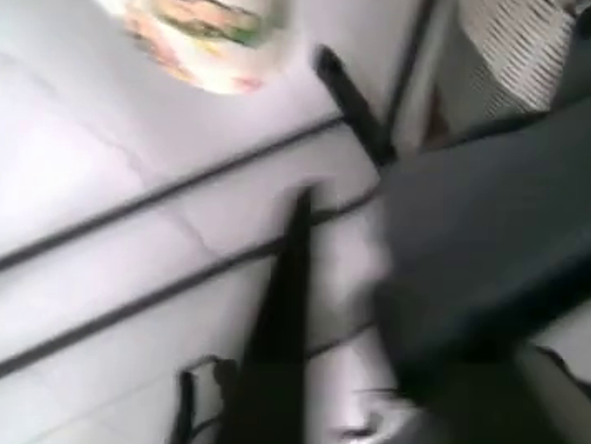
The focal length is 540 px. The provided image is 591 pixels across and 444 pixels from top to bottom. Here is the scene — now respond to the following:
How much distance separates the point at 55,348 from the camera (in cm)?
73.4

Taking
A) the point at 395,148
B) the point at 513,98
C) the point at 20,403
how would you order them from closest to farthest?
1. the point at 513,98
2. the point at 20,403
3. the point at 395,148

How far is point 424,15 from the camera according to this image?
531 millimetres

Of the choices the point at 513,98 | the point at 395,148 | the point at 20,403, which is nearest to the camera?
the point at 513,98

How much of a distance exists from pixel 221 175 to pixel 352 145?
213 millimetres

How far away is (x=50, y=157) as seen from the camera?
838 millimetres

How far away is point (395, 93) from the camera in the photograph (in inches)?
26.57

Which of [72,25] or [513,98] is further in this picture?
[72,25]

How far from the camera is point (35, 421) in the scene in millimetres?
707

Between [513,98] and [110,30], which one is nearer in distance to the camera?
[513,98]

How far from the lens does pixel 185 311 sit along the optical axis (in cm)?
76.1

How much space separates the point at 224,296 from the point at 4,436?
32.9 centimetres

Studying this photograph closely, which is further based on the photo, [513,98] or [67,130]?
[67,130]

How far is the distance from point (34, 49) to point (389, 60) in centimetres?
60.3

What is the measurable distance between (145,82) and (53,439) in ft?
1.794

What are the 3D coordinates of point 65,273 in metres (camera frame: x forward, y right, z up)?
(0.774, -0.326, -0.072)

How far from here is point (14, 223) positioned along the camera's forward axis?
0.799m

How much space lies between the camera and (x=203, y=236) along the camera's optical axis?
0.798 m

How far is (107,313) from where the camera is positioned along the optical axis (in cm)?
75.1

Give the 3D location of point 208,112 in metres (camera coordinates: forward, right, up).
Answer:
(0.873, -0.140, 0.178)

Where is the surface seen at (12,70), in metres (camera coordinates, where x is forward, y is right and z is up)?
(0.891, -0.467, 0.251)

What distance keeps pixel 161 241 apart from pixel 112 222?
81 millimetres

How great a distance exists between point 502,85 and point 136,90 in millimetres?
593
